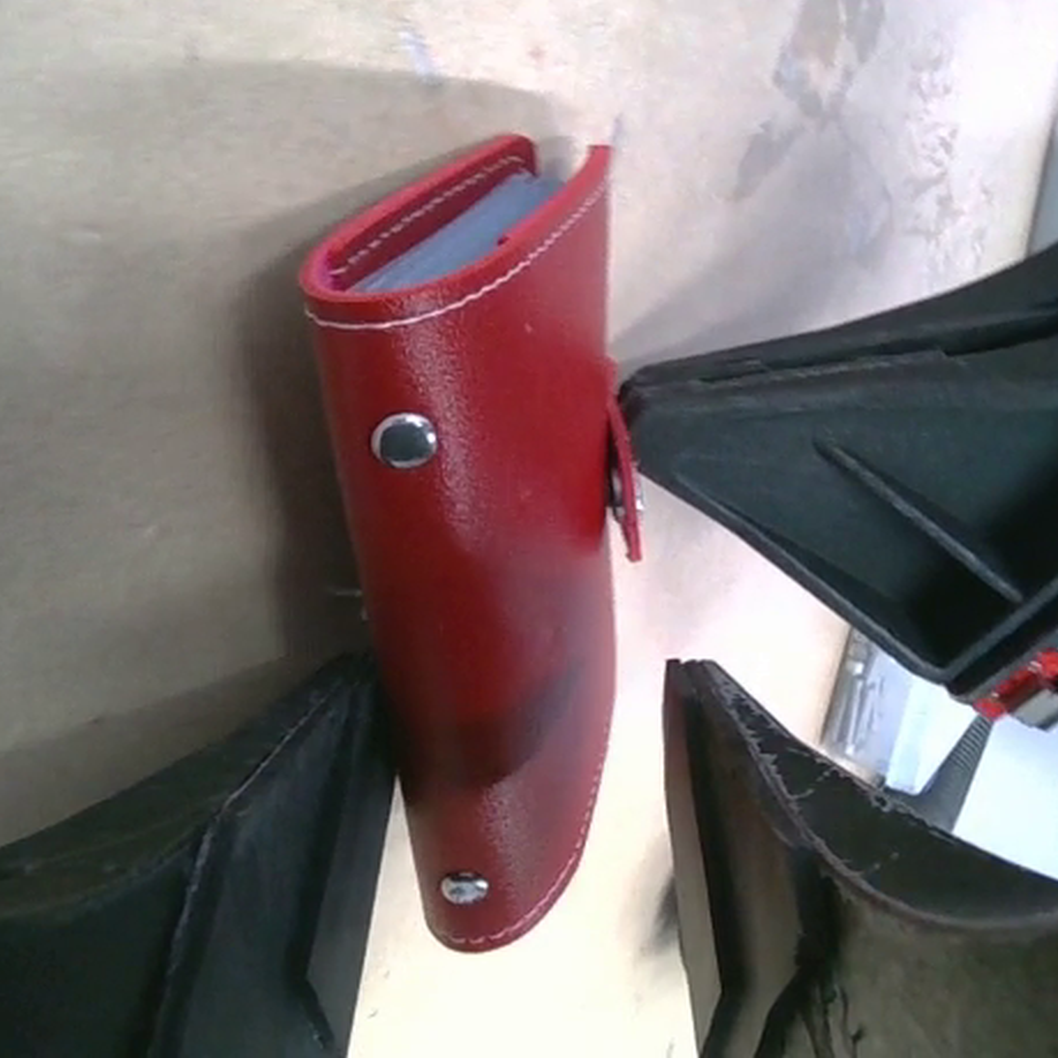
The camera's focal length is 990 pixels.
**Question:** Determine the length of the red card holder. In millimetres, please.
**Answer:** 120

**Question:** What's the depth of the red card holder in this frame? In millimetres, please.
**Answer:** 113

